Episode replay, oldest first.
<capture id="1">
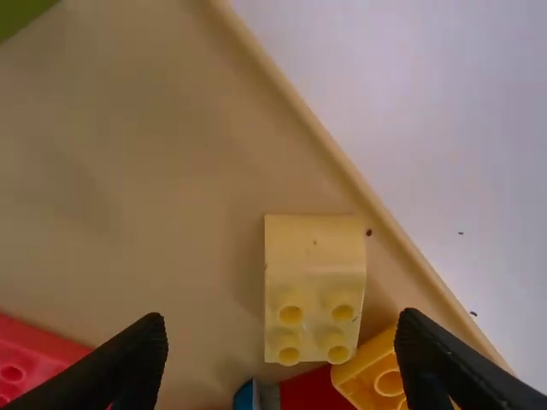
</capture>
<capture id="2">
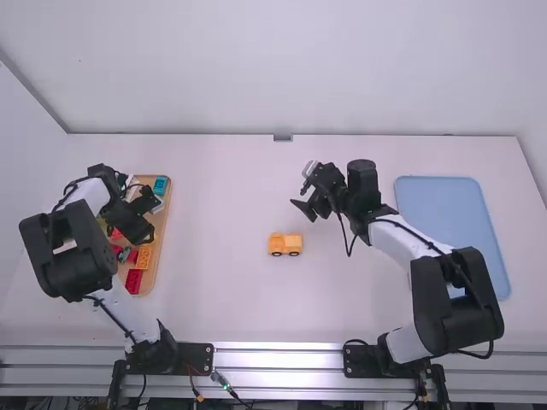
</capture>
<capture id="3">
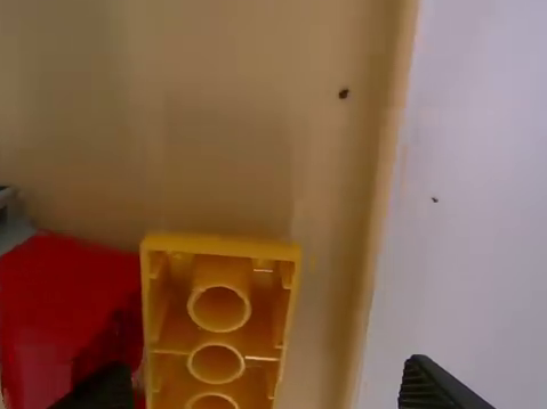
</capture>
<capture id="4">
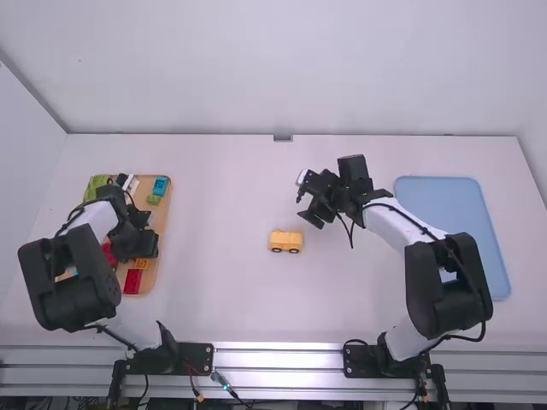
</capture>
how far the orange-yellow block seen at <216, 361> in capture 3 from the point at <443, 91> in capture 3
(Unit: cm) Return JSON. {"answer_cm": 8.2}
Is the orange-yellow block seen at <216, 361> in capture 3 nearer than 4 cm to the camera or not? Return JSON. {"answer": false}
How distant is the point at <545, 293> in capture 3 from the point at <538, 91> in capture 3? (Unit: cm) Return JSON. {"answer_cm": 5.9}
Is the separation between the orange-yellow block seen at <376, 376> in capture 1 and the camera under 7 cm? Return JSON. {"answer": false}
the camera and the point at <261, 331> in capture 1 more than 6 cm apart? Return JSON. {"answer": true}
